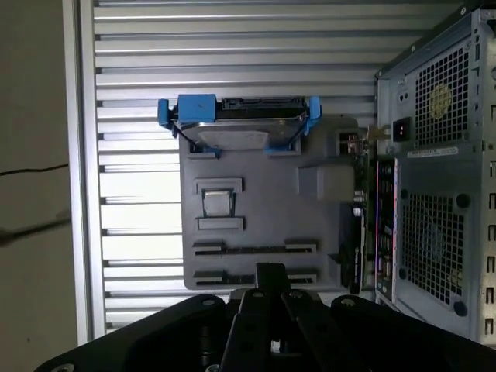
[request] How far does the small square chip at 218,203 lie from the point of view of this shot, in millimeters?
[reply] 361 mm
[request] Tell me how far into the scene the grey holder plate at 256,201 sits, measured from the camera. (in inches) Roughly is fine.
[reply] 15 in
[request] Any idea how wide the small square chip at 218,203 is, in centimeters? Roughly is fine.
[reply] 3 cm
